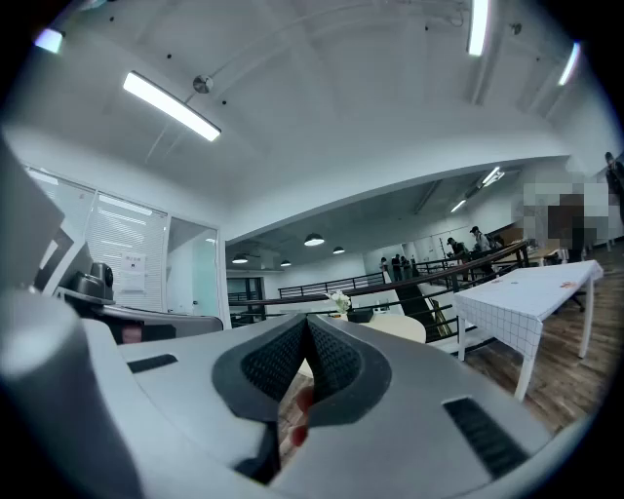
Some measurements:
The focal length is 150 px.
> What is the depth value of the round table? Report lengths in m. Leave out the unit.
0.86
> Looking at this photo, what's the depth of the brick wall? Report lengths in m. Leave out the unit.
no brick wall in view
